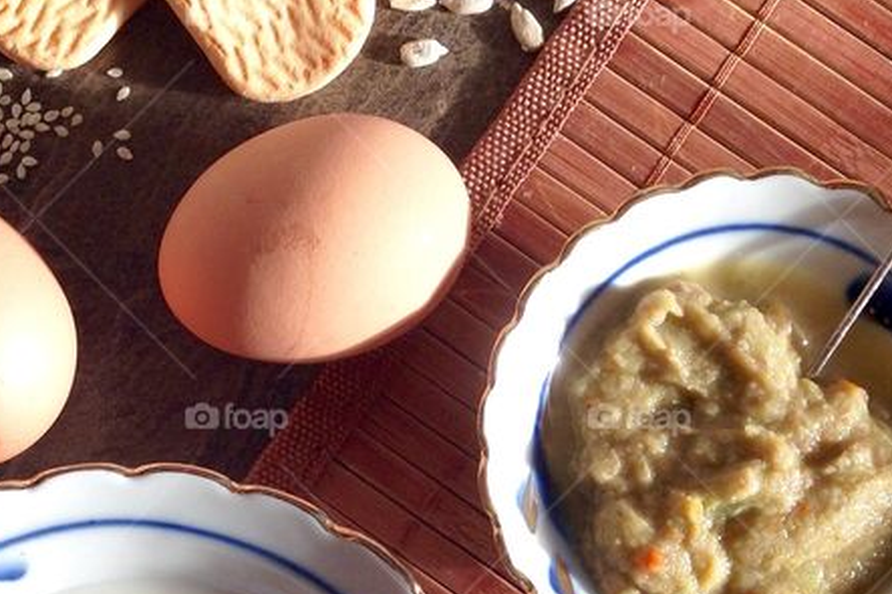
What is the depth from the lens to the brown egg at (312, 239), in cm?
34.4
